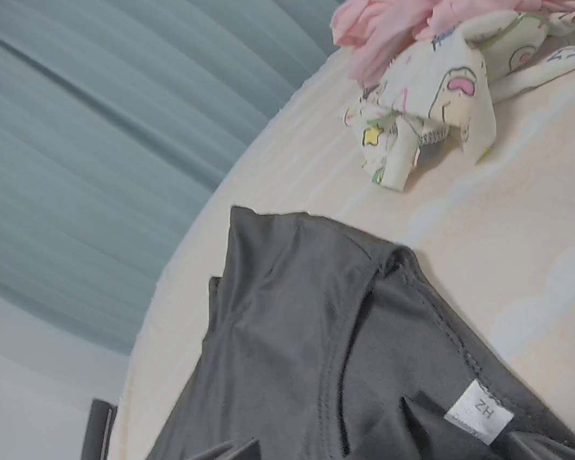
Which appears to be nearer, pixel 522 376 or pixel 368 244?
pixel 522 376

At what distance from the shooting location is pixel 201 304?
17.48 inches

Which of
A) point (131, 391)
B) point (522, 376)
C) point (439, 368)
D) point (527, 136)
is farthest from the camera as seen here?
point (131, 391)

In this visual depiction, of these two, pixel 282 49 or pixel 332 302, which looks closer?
pixel 332 302

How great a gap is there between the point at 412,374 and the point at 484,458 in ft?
0.150

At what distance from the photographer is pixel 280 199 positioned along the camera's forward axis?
1.259 feet

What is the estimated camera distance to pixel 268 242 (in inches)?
11.73

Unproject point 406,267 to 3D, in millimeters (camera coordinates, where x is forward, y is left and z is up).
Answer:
(127, -57, -17)

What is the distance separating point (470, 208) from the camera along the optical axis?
12.4cm

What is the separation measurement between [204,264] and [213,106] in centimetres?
109.9

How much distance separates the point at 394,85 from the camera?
0.171 meters

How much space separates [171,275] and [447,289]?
1.089m

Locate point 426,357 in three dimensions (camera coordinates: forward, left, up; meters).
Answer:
(0.097, -0.056, -0.052)

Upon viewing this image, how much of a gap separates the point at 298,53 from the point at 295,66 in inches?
2.41

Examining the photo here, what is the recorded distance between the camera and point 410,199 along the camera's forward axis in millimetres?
164

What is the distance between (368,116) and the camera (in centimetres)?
20.7

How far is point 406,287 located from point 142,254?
1.954 meters

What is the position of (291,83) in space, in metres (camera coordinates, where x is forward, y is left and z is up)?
(1.384, 0.013, 0.720)

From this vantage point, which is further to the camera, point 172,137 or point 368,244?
point 172,137

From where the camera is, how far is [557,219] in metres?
0.082

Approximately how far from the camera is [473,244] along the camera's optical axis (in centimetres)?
11.0

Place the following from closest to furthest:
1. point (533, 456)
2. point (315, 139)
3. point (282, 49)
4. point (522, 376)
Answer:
point (533, 456) → point (522, 376) → point (315, 139) → point (282, 49)

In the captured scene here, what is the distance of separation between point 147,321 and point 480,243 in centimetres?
127.8
